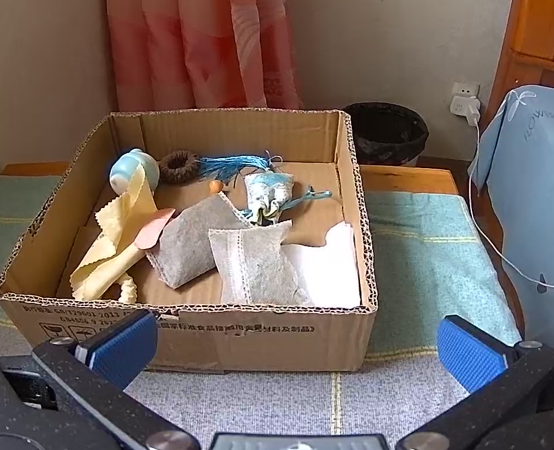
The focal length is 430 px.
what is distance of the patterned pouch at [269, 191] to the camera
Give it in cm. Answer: 38.1
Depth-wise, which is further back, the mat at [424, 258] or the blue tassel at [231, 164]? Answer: blue tassel
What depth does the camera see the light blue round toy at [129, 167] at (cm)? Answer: 38.0
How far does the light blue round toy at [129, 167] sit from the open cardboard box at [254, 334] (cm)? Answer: 20.9
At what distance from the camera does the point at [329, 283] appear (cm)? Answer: 31.5
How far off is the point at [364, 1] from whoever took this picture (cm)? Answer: 103.2
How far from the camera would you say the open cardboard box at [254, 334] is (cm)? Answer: 25.6
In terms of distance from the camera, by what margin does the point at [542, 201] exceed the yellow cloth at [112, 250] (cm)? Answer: 43.7
